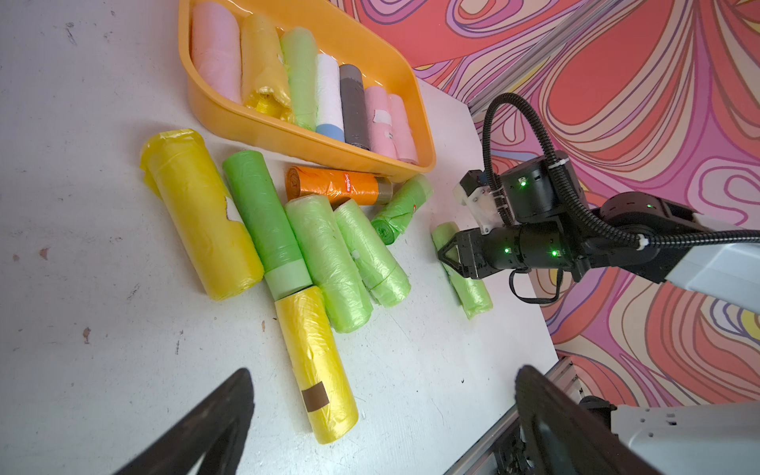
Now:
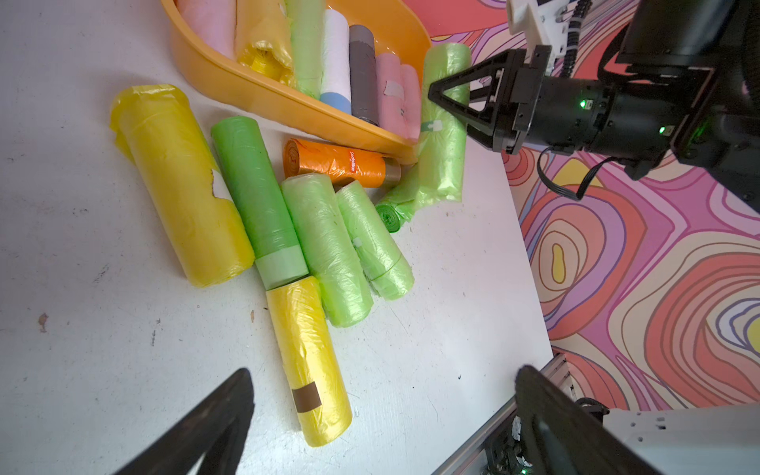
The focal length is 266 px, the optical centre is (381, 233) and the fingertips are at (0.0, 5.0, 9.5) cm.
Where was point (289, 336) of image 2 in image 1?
[297, 341]
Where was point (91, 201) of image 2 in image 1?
[124, 230]
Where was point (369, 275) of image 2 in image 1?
[368, 284]
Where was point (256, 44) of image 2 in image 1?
[260, 89]
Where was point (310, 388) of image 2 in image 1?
[318, 388]
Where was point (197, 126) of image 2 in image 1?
[212, 161]
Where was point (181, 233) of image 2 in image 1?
[201, 252]
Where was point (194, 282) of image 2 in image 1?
[212, 295]
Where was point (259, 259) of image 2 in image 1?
[268, 273]
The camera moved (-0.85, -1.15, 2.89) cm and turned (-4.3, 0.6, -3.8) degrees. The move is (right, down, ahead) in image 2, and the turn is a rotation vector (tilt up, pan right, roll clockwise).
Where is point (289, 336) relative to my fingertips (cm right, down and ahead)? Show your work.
In image 1: (297, 341)
Lens distortion: small
Corrected for the turn = (297, 341) rotated by (4.3, -0.6, 3.8) degrees = (290, 313)
Shift in y = 313 − 336 = -23 px
Pixels from centre = 313 − 233 = 80 px
Depth = (focal length × move down − pixels from centre × move ahead) / shift = (266 × (-1.15) − 80 × 2.89) / (-23) = (-305.9 − 231.2) / (-23) = -537.1 / (-23) = 23.4 cm
Right of the camera ≈ -8.1 cm
Down from the camera ≈ 8.5 cm
From the fingertips = (right, down, depth) − fingertips = (-8.1, 8.5, 23.4) − (0.0, 5.0, 9.5) = (-8.1, 3.5, 13.9) cm
If I closed now, would that point be between the fingertips? no
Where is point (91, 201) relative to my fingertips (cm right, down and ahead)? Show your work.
In image 1: (124, 230)
Lens distortion: small
Corrected for the turn = (124, 230) rotated by (4.3, -0.6, 3.8) degrees = (118, 192)
Shift in x = 118 − 91 = 27 px
Pixels from centre = 118 − 381 = -263 px
Depth = (focal length × move right − pixels from centre × move ahead) / shift = (266 × (-0.85) − (-263) × 2.89) / 27 = (-226.1 − (-760.07)) / 27 = 533.97 / 27 = 19.8 cm
Right of the camera = (x − centre x) × depth / focal length = (91 − 381) × 19.8 / 266 = -21.6 cm
Down from the camera = (y − centre y) × depth / focal length = (201 − 233) × 19.8 / 266 = -2.4 cm
From the fingertips = (right, down, depth) − fingertips = (-21.6, -2.4, 19.8) − (0.0, 5.0, 9.5) = (-21.6, -7.4, 10.3) cm
If I closed now, would that point be between the fingertips? no
